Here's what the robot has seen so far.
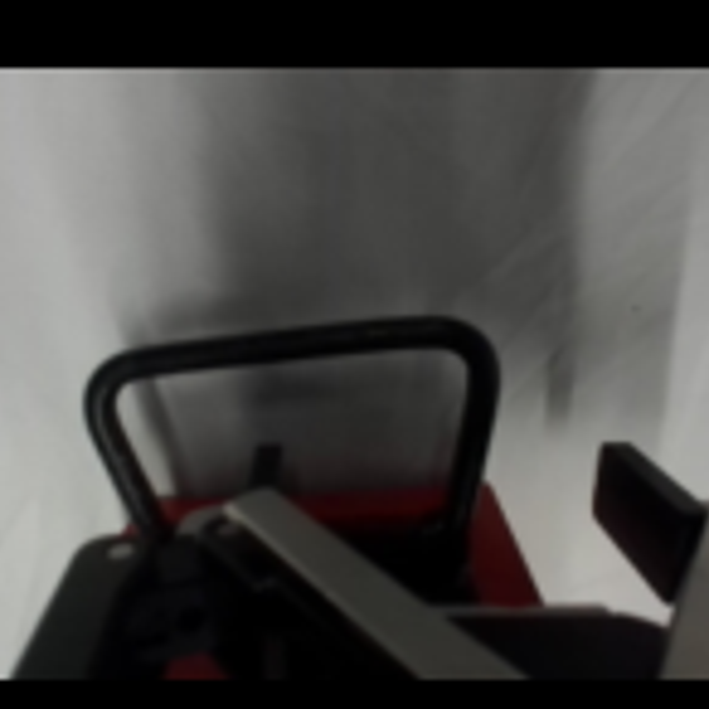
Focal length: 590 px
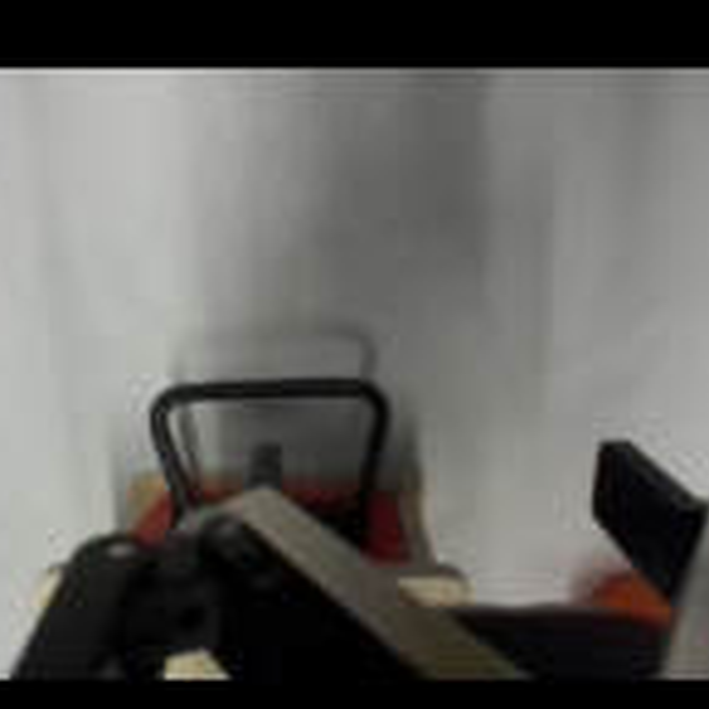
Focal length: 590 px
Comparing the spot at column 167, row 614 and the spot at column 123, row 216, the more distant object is the spot at column 123, row 216.
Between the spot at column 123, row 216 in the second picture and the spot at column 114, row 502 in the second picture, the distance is 15.1 centimeters.
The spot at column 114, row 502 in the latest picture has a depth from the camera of 30.8 centimeters.
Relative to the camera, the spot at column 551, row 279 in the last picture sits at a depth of 30.0 centimeters.
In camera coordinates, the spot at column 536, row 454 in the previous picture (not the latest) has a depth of 19.9 centimeters.
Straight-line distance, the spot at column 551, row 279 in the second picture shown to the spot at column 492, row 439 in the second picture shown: 8.7 centimeters.
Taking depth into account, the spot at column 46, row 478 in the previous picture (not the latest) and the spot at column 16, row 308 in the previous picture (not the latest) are 6.1 centimeters apart.
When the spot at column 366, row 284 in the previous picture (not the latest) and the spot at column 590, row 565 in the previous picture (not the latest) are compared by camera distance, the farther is the spot at column 590, row 565 in the previous picture (not the latest).
